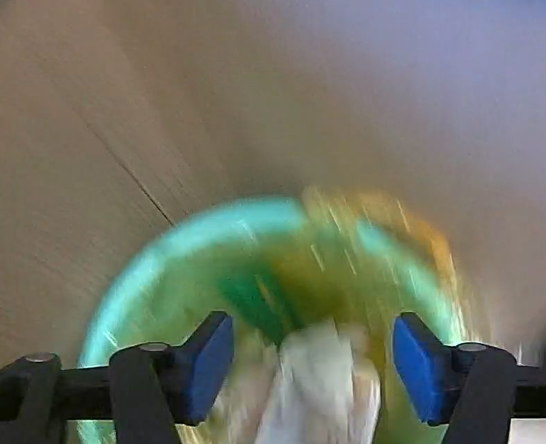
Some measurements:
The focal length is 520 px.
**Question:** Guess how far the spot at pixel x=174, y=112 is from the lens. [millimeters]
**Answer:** Roughly 382 millimeters.

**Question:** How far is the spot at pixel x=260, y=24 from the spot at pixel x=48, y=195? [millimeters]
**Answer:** 175 millimeters

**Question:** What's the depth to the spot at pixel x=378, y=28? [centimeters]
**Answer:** I'd estimate 23.5 centimeters.

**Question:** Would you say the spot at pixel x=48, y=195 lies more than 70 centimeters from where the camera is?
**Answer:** No.

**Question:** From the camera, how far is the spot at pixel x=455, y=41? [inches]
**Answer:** The depth is 8.7 inches.

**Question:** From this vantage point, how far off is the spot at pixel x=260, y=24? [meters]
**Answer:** Around 0.269 meters.

